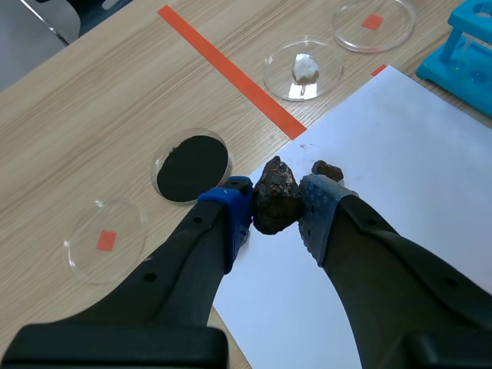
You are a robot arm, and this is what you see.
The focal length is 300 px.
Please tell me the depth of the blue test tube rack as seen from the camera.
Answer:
11.4 inches
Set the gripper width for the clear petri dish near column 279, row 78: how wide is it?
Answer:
3.6 inches
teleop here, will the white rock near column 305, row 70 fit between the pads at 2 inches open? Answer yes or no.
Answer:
yes
